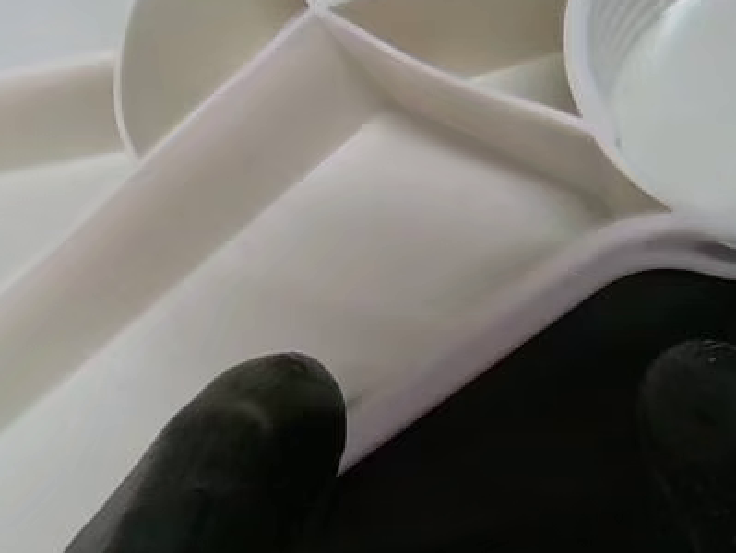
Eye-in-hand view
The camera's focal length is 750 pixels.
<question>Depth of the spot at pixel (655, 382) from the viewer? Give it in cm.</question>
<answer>Approx. 9.3 cm</answer>
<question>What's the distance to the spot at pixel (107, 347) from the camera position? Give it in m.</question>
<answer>Approx. 0.154 m</answer>
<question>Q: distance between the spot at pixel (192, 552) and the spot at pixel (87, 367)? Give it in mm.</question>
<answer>Approx. 101 mm</answer>
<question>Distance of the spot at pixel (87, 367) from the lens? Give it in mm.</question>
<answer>Approx. 153 mm</answer>
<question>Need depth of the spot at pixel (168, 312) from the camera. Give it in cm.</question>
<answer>Approx. 15.4 cm</answer>
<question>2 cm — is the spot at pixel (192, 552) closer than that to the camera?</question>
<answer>No</answer>
